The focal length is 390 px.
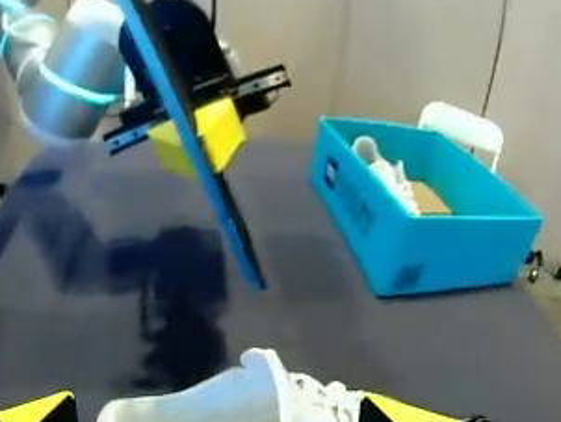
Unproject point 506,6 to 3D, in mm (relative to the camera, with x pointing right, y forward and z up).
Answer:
(1185, 1562, 1064)

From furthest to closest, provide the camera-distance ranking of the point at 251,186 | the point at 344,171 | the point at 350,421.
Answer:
the point at 251,186
the point at 344,171
the point at 350,421

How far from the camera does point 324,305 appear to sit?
523mm

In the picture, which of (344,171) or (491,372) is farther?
(344,171)

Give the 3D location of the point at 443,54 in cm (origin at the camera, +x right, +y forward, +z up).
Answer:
(84.8, 177.6, 80.6)

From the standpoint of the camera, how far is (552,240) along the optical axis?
203.7 centimetres

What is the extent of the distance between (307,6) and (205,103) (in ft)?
5.423

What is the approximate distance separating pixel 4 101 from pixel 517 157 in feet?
9.118

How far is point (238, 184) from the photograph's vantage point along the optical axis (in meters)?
0.786

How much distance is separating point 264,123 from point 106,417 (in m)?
1.713

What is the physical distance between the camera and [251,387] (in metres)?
0.278

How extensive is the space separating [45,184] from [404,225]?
2.270ft

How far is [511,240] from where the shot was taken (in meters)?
0.559

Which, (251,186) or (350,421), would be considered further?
(251,186)

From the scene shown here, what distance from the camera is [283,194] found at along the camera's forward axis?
776 millimetres

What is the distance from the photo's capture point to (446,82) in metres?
1.847

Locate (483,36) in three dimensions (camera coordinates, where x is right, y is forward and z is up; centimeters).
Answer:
(106.8, 168.0, 91.3)

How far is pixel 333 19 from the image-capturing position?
5.644ft

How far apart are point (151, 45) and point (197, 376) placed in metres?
0.366

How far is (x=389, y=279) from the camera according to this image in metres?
0.539

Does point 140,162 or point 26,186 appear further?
point 140,162

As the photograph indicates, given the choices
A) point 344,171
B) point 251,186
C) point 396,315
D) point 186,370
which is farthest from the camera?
point 251,186

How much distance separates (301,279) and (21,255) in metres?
0.445
